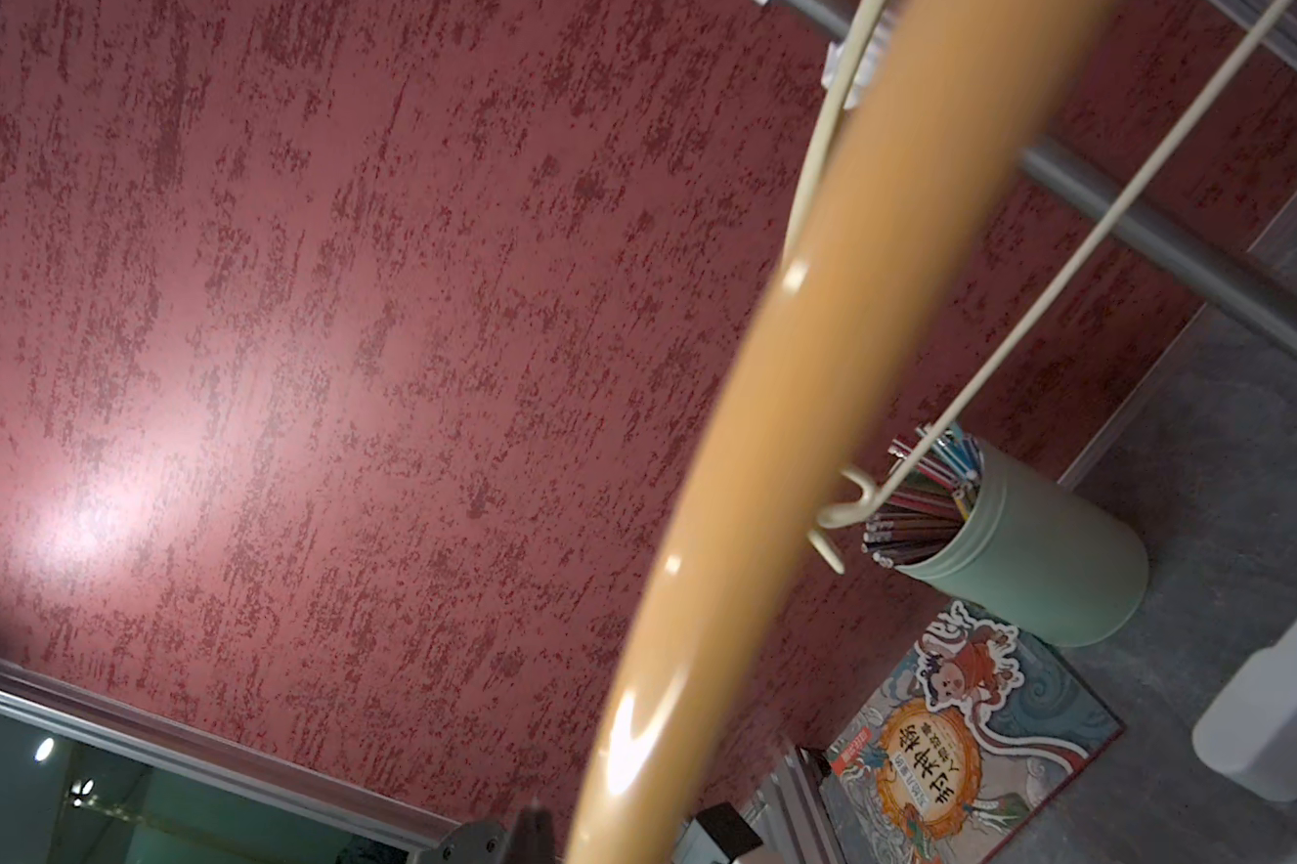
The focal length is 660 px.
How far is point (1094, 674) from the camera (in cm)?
48.9
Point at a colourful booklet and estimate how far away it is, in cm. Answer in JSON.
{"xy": [979, 725], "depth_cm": 55.2}
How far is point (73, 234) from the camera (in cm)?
53.7
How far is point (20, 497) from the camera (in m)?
0.631
